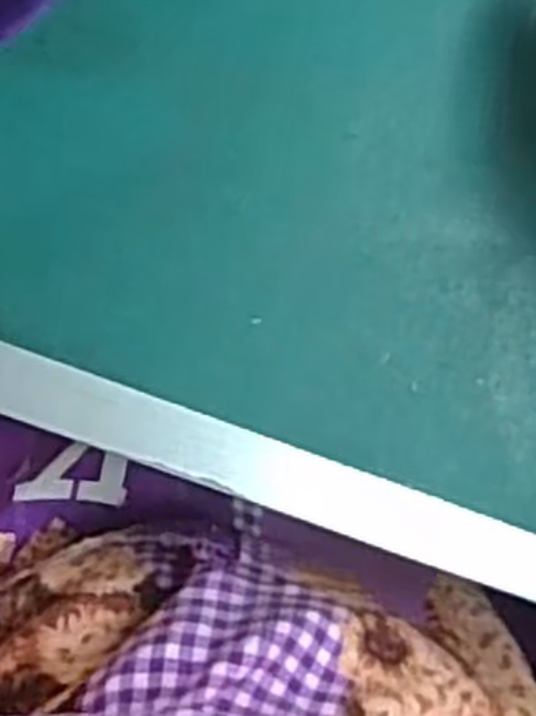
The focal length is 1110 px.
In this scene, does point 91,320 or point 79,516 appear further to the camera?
point 79,516

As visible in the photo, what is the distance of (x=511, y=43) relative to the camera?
0.344m

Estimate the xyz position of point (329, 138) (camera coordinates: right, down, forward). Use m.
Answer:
(0.019, -0.069, 0.341)

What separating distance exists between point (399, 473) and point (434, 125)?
11.0cm

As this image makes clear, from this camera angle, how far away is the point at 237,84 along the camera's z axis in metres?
0.332

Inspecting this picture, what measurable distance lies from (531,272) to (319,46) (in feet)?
0.322

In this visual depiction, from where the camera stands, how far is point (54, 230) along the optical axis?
335 mm

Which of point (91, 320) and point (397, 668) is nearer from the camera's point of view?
point (91, 320)

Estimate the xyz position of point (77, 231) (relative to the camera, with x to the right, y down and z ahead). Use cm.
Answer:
(-5.8, -3.9, 33.7)

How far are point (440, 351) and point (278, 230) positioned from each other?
64mm

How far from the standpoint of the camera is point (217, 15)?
1.075 ft

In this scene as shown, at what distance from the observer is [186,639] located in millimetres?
366

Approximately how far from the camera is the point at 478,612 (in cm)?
42.4

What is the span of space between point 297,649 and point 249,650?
0.058ft

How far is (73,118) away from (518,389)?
162 millimetres

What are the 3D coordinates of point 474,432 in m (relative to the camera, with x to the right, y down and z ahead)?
(0.065, 0.023, 0.348)

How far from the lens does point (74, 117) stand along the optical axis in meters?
0.331

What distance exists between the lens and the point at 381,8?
0.340 meters

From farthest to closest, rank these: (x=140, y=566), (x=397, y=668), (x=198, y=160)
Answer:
(x=140, y=566) → (x=397, y=668) → (x=198, y=160)

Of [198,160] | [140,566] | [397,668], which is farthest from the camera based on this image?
[140,566]

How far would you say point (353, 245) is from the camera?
345 millimetres

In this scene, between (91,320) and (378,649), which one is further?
(378,649)
